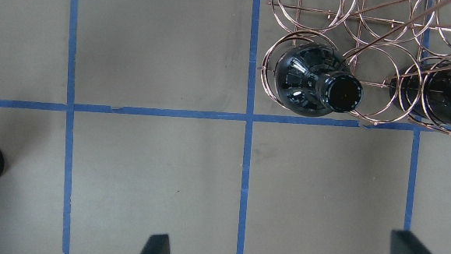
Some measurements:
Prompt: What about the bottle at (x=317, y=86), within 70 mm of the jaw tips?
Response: no

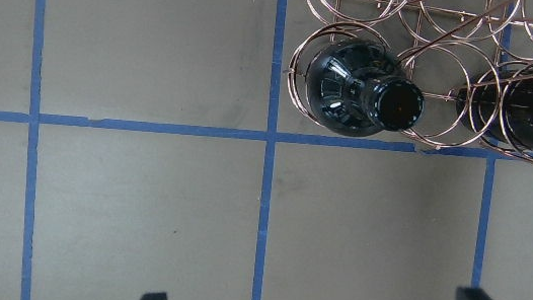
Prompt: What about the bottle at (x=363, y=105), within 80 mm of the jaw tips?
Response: no

